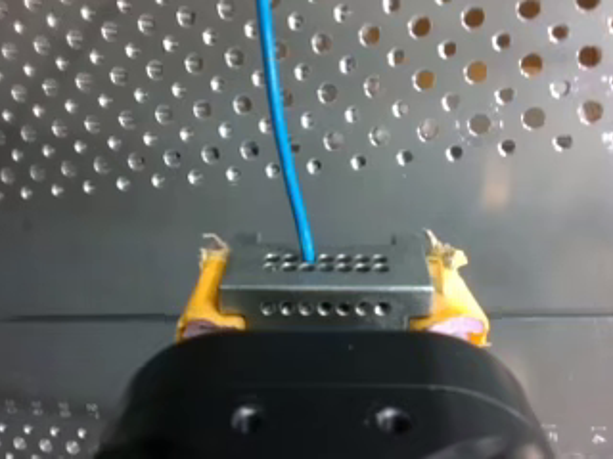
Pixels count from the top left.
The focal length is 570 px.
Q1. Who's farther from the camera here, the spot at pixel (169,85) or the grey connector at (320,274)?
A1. spot at pixel (169,85)

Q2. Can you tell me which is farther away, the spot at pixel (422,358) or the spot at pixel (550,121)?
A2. spot at pixel (550,121)

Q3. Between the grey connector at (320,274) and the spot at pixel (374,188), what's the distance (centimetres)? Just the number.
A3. 15.7

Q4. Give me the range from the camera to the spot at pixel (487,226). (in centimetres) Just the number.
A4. 25.3

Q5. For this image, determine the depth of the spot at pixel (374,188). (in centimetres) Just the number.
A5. 26.7

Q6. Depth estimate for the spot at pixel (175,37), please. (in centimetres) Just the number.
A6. 28.1

